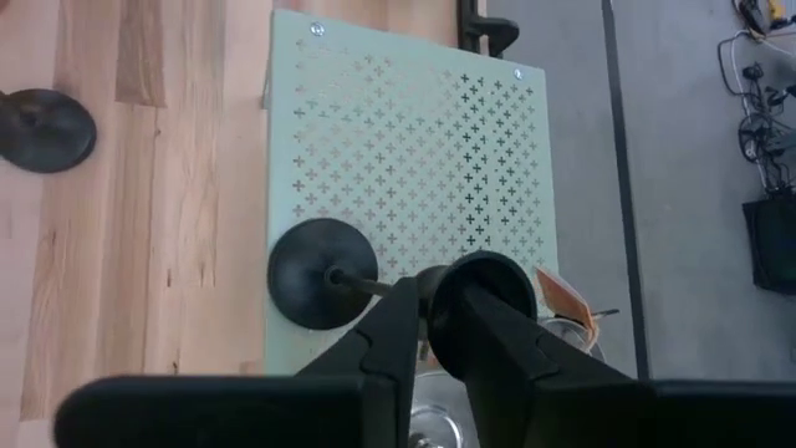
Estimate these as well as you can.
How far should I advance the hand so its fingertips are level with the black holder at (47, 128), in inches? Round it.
9 inches

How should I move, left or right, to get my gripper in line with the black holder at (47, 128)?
left

